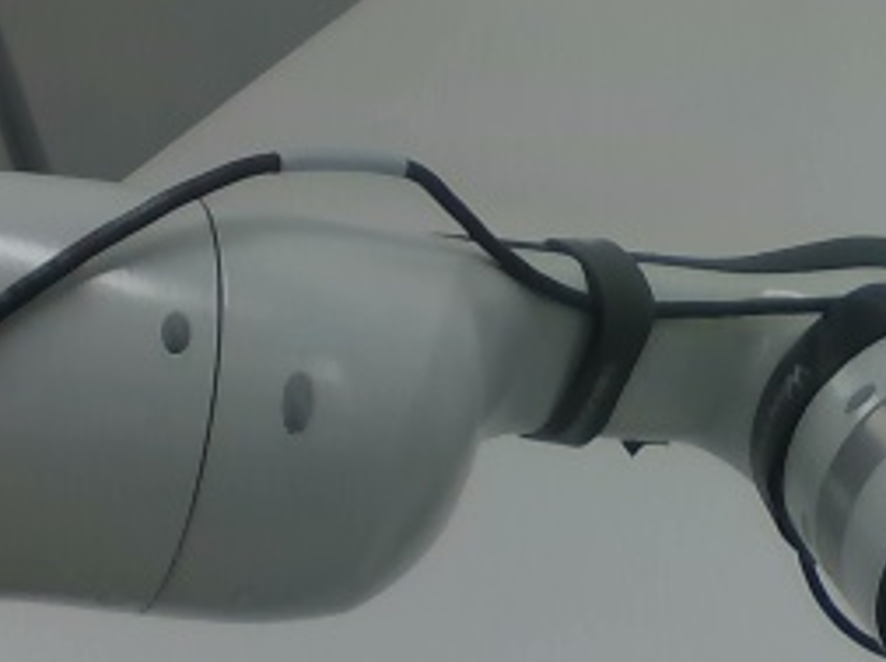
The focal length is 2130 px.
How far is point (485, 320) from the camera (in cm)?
58.2
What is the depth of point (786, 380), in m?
0.69
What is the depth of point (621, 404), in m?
0.68
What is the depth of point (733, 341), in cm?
69.3
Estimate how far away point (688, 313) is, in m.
0.68
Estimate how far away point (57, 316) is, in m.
0.49
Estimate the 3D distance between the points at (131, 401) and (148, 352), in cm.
1.2
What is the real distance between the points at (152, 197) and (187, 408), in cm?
6.1
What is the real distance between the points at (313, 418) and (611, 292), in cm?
17.2
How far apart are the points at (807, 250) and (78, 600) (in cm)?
29.1
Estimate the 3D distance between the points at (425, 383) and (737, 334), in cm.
18.4
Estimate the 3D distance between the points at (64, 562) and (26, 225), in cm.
8.1
